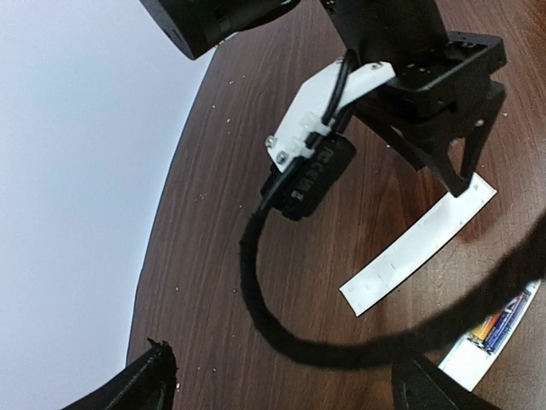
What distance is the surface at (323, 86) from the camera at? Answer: Close to 12.4 centimeters.
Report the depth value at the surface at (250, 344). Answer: Somewhere near 27.4 centimeters.
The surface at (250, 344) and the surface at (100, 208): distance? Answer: Around 36.7 centimeters, point to point.
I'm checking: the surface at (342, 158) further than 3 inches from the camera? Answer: yep
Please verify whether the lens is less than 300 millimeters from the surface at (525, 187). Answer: yep
